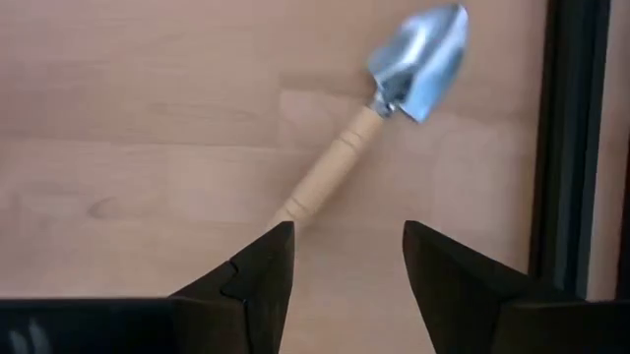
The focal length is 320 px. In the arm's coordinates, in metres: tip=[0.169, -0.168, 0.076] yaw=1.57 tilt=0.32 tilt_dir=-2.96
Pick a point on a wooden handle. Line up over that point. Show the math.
Wooden handle: pixel (330, 177)
Spot straight below the gripper: (342, 203)
Offset right in the image ≈ -0.007 m
Offset up in the image ≈ 0.016 m
Image right, in the arm's axes = (cos(yaw), sin(yaw)) = (cos(1.57), sin(1.57)) = (0.001, 1.000)
Image up, in the arm's axes = (-sin(yaw), cos(yaw)) = (-1.000, 0.001)
Move = offset right · image right + offset up · image up = -0.007 · (0.001, 1.000) + 0.016 · (-1.000, 0.001) = (-0.016, -0.007) m
Goal = tip + move = (0.169, -0.168) + (-0.016, -0.007) = (0.153, -0.175) m
Distance to move = √((-0.016)² + (-0.007)²) = 0.017 m
Lined up before moving (within 0.02 m)? 0.017 < 0.02, so yes
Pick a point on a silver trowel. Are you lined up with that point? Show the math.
Silver trowel: pixel (418, 60)
Spot straight below the gripper: (342, 203)
Offset right in the image ≈ 0.044 m
Offset up in the image ≈ 0.085 m
Image right, in the arm's axes = (cos(yaw), sin(yaw)) = (cos(1.57), sin(1.57)) = (0.001, 1.000)
Image up, in the arm's axes = (-sin(yaw), cos(yaw)) = (-1.000, 0.001)
Move = offset right · image right + offset up · image up = 0.044 · (0.001, 1.000) + 0.085 · (-1.000, 0.001) = (-0.085, 0.044) m
Goal = tip + move = (0.169, -0.168) + (-0.085, 0.044) = (0.084, -0.124) m
Distance to move = √((-0.085)² + 0.044²) = 0.096 m
Lined up (within 0.02 m)? 0.096 ≥ 0.02, so no
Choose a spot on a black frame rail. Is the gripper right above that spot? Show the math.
Black frame rail: pixel (566, 147)
Spot straight below the gripper: (342, 203)
Offset right in the image ≈ 0.128 m
Offset up in the image ≈ 0.035 m
Image right, in the arm's axes = (cos(yaw), sin(yaw)) = (cos(1.57), sin(1.57)) = (0.001, 1.000)
Image up, in the arm's axes = (-sin(yaw), cos(yaw)) = (-1.000, 0.001)
Move = offset right · image right + offset up · image up = 0.128 · (0.001, 1.000) + 0.035 · (-1.000, 0.001) = (-0.035, 0.128) m
Goal = tip + move = (0.169, -0.168) + (-0.035, 0.128) = (0.134, -0.040) m
Distance to move = √((-0.035)² + 0.128²) = 0.133 m
Lined up (within 0.02 m)? 0.133 ≥ 0.02, so no
